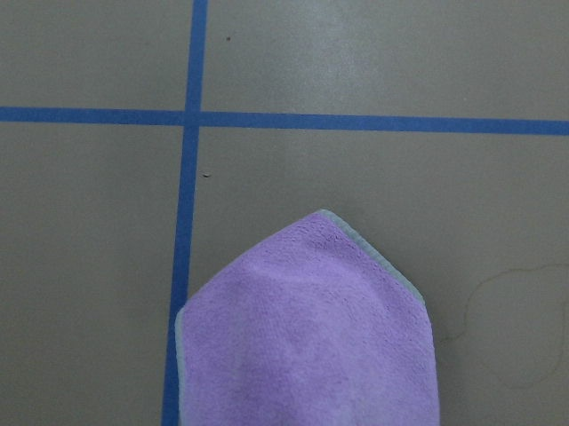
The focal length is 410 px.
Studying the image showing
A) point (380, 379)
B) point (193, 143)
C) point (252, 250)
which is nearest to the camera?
point (380, 379)

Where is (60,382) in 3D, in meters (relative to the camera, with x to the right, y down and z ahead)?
(-0.133, 0.101, 0.241)

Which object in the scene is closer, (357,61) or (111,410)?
(111,410)

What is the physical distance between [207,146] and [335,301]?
12.7 cm

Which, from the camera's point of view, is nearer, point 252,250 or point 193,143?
point 252,250

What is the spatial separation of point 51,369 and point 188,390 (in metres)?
0.086

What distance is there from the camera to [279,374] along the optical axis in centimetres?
16.9

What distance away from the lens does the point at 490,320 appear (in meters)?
0.249

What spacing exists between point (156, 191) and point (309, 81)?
0.402ft

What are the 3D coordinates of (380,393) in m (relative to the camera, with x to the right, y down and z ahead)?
(0.045, 0.088, 0.198)

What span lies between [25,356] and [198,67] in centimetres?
20.8

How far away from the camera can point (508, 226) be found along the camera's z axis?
0.258m

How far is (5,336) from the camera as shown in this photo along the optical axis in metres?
0.245

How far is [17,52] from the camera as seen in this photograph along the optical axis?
0.273 m

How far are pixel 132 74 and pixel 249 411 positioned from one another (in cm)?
21.8

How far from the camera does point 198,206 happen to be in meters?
0.258

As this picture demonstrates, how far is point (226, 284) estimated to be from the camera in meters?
0.227

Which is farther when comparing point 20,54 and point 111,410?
point 20,54

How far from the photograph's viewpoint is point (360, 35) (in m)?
0.277

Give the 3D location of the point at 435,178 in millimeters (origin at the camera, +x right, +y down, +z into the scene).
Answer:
(95, -21, 263)

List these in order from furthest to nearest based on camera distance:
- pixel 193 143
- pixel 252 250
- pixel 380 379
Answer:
pixel 193 143 → pixel 252 250 → pixel 380 379

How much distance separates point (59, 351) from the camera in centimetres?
24.4

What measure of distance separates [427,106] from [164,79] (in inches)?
6.83
